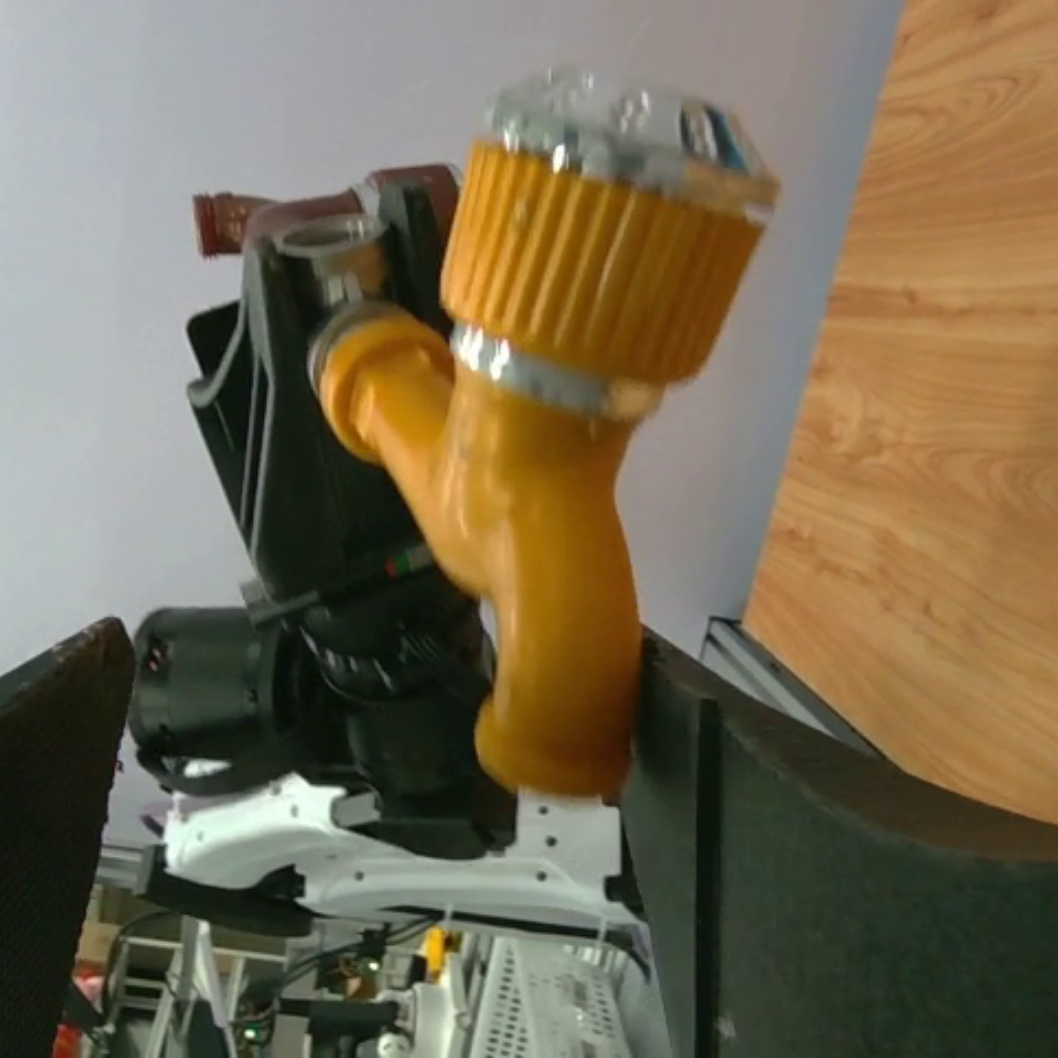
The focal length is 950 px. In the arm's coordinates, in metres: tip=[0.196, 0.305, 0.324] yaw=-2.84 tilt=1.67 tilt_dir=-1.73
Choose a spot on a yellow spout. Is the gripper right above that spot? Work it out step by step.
Yellow spout: pixel (499, 463)
Going straight down, the gripper lands: right of the image
Error right in the image ~ 0.039 m, after correcting for the viewing angle (in raw pixels, the point is left of the landing spot)
Error up in the image ~ -0.014 m
Image right, in the arm's axes = (cos(yaw), sin(yaw)) = (cos(-2.84), sin(-2.84)) = (-0.955, -0.297)
Image up, in the arm's axes = (-sin(yaw), cos(yaw)) = (0.297, -0.955)
Move = error right * image right + error up * image up = 0.039 * (-0.955, -0.297) + (-0.014) * (0.297, -0.955) = (-0.041, 0.002) m
Target = tip + move = (0.196, 0.305) + (-0.041, 0.002) = (0.155, 0.307) m
Length of the move = sqrt((-0.041)**2 + 0.002**2) = 0.041 m
Lined up (within 0.02 m)? 0.041 >= 0.02, so no
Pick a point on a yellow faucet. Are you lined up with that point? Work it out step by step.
Yellow faucet: pixel (616, 199)
Going straight down, the gripper lands: right of the image
Error right in the image ~ 0.073 m, after correcting for the viewing angle (in raw pixels, the point is left of the landing spot)
Error up in the image ~ -0.022 m
Image right, in the arm's axes = (cos(yaw), sin(yaw)) = (cos(-2.84), sin(-2.84)) = (-0.955, -0.297)
Image up, in the arm's axes = (-sin(yaw), cos(yaw)) = (0.297, -0.955)
Move = error right * image right + error up * image up = 0.073 * (-0.955, -0.297) + (-0.022) * (0.297, -0.955) = (-0.076, -0.001) m
Target = tip + move = (0.196, 0.305) + (-0.076, -0.001) = (0.120, 0.304) m
Length of the move = sqrt((-0.076)**2 + (-0.001)**2) = 0.076 m
Lined up (within 0.02 m)? 0.076 >= 0.02, so no
